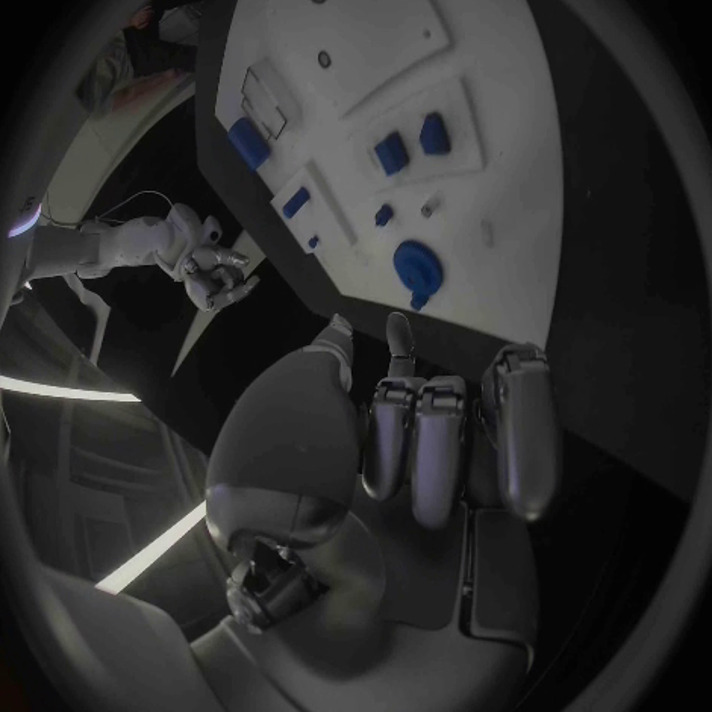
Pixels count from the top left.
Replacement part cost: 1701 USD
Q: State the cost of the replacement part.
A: The replacement part costs 1701 USD.
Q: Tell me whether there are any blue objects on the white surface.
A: Yes, there are.
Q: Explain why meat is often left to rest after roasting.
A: Resting lets the juices settle back through the meat, so less is lost when it is cut.
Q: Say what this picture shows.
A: It shows a gray robotic hand near a white table holding several blue pieces, with a second robotic hand to the left.
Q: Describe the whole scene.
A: A gray robotic hand is in the foreground, seen through a round, dark-edged wide-angle view. Beyond it is a white surface with several blue pieces on it, and another robotic arm and hand is off to the left. The surroundings are dim, with a few bright strips of light at the lower left.
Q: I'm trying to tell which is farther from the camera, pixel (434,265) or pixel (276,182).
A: The farther one is pixel (276,182).
